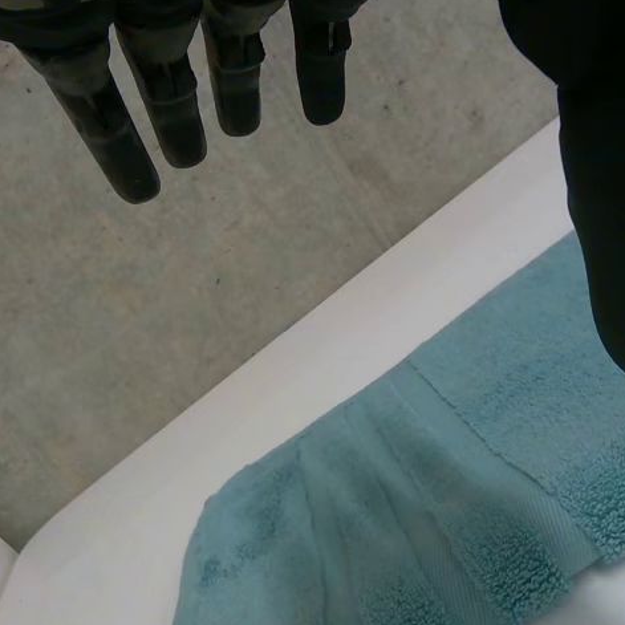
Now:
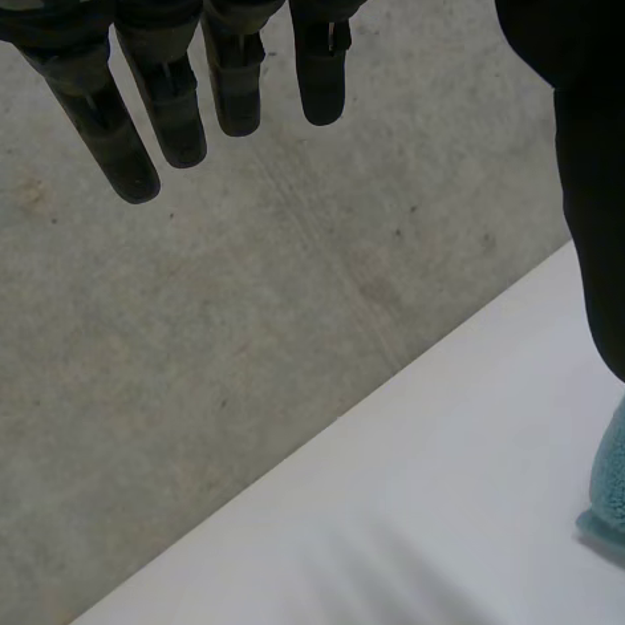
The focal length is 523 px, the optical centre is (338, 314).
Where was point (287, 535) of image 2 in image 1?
[290, 390]
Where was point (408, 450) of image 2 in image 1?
[404, 305]
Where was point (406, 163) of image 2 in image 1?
[392, 33]
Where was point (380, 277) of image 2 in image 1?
[368, 154]
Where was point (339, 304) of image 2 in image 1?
[328, 180]
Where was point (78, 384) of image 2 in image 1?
[70, 261]
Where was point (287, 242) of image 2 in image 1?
[273, 115]
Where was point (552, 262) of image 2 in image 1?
[537, 139]
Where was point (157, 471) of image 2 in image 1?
[156, 348]
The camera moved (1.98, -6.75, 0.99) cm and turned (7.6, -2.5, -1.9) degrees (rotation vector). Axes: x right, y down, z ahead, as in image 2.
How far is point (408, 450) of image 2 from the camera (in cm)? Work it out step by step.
Same point in image 1: (404, 305)
Lens distortion: small
With the camera's turn undone = (404, 305) rotated by (-7.6, 2.5, 1.9) degrees = (427, 377)
Parallax in y = 377 - 450 = -73 px
Pixels from centre = 377 - 314 = 63 px
Depth = (focal length * move down - pixels from centre * move ahead) / parallax = (523 * (-6.75) - 63 * 0.99) / (-73) = (-3530.25 - 62.37) / (-73) = -3592.62 / (-73) = 49.2 cm
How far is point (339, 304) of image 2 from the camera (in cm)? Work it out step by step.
Same point in image 1: (328, 180)
Lens distortion: small
With the camera's turn undone = (328, 180) rotated by (-7.6, 2.5, 1.9) degrees = (354, 252)
Parallax in y = 252 - 304 = -52 px
Pixels from centre = 252 - 314 = -62 px
Depth = (focal length * move down - pixels from centre * move ahead) / parallax = (523 * (-6.75) - (-62) * 0.99) / (-52) = (-3530.25 - (-61.38)) / (-52) = -3468.87 / (-52) = 66.7 cm
